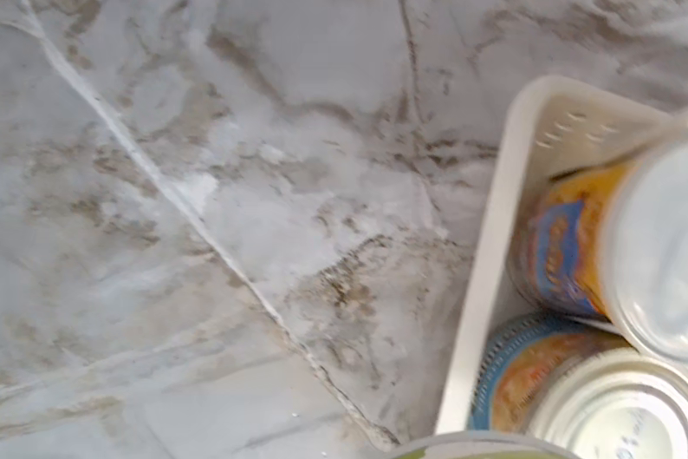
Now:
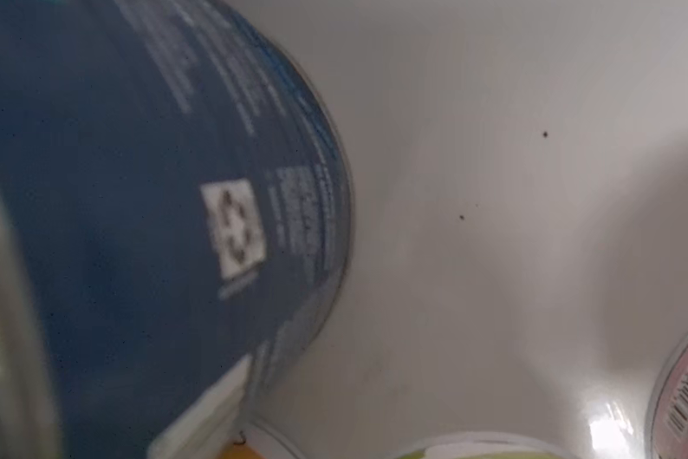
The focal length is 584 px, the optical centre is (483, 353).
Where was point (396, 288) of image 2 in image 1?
hidden
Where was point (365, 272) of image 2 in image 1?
hidden
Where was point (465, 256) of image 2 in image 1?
hidden
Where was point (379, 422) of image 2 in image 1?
out of view
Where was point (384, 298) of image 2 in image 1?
hidden
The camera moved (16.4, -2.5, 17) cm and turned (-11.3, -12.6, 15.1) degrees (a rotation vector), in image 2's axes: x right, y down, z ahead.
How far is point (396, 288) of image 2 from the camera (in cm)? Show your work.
Same point in image 1: hidden, so can't triangulate
Depth ≈ 13.6 cm
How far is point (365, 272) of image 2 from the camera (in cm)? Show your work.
Same point in image 1: hidden, so can't triangulate
Depth ≈ 13.4 cm
